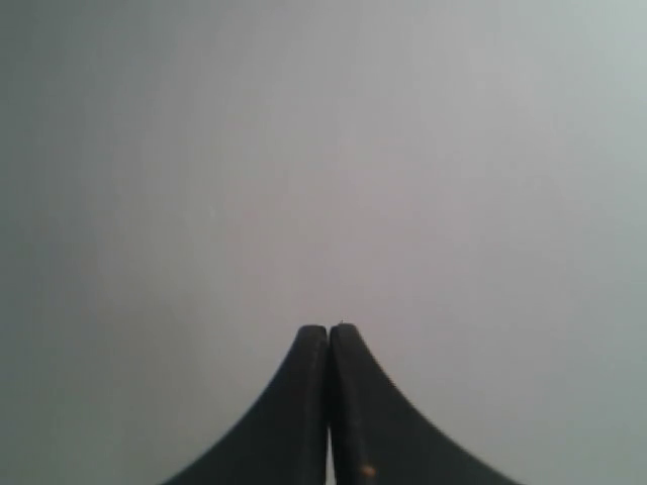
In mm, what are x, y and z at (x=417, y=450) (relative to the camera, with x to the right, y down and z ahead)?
(13, 31, 68)

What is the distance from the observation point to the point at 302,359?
9.8 centimetres

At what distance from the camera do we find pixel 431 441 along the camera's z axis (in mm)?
71

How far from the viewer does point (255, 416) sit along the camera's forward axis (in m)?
0.08

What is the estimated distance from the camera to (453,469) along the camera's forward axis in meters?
0.06

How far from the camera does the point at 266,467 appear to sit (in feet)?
0.21

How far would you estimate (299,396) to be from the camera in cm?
8.4

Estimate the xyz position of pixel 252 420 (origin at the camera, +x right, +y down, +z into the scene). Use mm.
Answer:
(-11, 31, 77)

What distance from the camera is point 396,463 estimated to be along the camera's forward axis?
0.212ft

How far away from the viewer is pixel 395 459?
0.07 metres

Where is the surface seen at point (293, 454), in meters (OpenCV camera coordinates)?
(-0.004, 0.031, 0.067)

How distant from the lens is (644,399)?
46.5 cm
